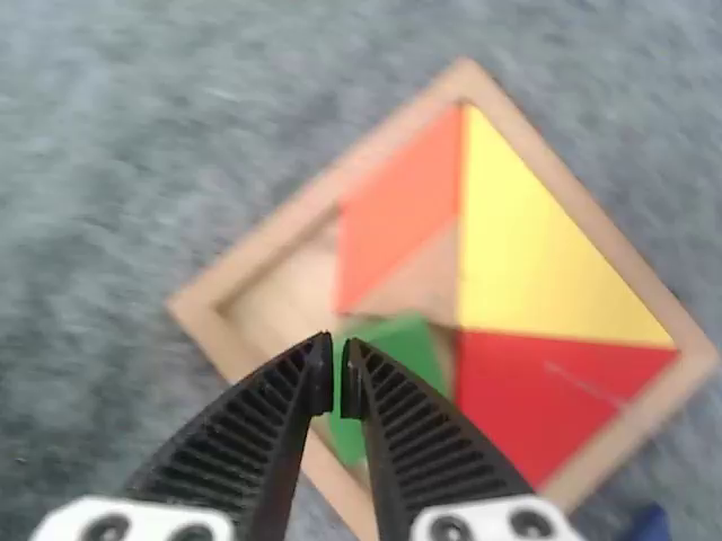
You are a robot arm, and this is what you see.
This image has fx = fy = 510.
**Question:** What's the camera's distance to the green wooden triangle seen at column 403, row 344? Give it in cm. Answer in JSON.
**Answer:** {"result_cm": 15.2}

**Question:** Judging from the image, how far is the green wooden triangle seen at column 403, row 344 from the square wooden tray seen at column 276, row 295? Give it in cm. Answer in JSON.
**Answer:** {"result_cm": 4.3}

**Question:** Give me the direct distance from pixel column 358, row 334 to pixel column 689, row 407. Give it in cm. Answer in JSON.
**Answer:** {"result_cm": 11.1}

